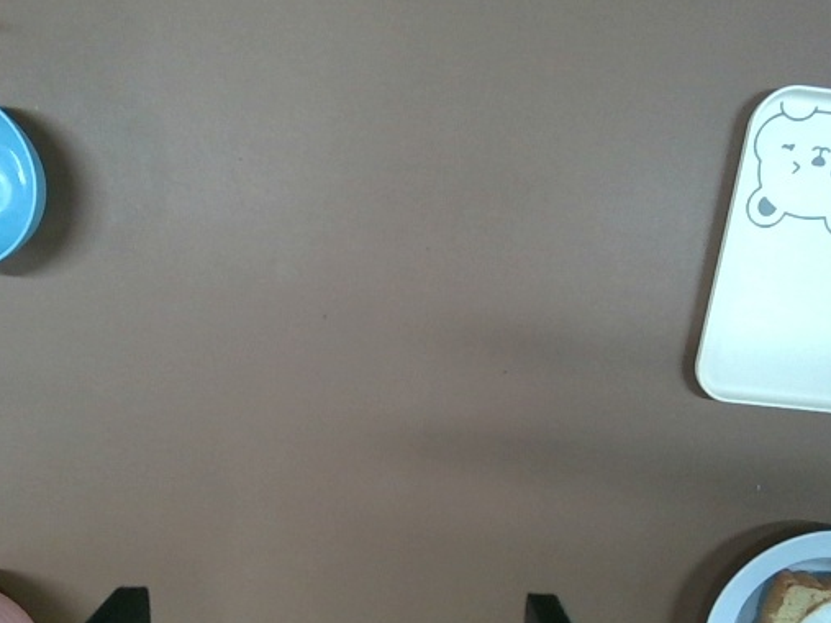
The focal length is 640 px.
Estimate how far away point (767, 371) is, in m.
0.572
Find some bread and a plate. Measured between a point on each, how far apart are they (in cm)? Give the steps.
Bread: pixel (794, 594), depth ≈ 57.3 cm
Plate: pixel (802, 318), depth ≈ 56.3 cm
Offset in the image plane ≈ 24.9 cm
Depth offset = 57.3 - 56.3 = 1.0 cm
Distance = √(offset in the image plane² + depth offset²) = √(24.9² + 1.0²) = 24.9 cm
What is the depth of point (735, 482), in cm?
59.8
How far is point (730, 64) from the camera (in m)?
0.517
